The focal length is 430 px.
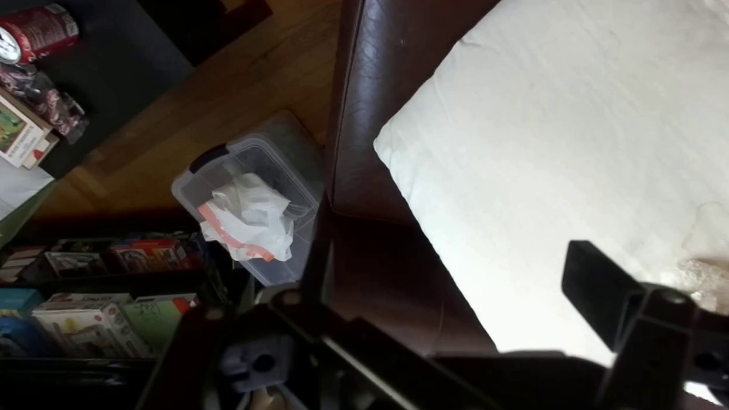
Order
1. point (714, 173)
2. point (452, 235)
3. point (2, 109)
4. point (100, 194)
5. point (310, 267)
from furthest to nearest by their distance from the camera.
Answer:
point (100, 194) > point (2, 109) > point (452, 235) > point (714, 173) > point (310, 267)

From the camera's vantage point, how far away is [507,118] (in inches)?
19.04

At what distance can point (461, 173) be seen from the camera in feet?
1.719

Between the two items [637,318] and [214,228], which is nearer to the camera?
[637,318]

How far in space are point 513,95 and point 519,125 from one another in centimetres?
3.5

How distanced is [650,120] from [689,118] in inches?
1.17

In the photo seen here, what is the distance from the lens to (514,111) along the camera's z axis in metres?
0.479

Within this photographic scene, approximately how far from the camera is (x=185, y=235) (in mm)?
1359

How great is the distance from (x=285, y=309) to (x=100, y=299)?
1.437m

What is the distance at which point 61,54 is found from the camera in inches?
28.23

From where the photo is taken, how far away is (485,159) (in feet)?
1.644

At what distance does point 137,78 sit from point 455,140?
553 millimetres

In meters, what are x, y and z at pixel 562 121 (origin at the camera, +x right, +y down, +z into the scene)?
(0.205, -0.087, 0.447)

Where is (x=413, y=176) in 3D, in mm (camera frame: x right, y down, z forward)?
(66, -39, 583)

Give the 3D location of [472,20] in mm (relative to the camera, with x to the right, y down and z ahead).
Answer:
(150, -257, 602)

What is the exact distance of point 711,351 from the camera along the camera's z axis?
0.362 ft

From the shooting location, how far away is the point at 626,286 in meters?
0.125

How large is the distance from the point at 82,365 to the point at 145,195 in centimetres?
56.5

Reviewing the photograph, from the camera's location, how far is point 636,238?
418 mm

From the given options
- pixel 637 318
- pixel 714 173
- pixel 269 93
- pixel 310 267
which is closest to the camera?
pixel 637 318

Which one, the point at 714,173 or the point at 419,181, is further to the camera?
the point at 419,181

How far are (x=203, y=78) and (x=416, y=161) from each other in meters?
0.897

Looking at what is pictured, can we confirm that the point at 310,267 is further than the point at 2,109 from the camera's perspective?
No
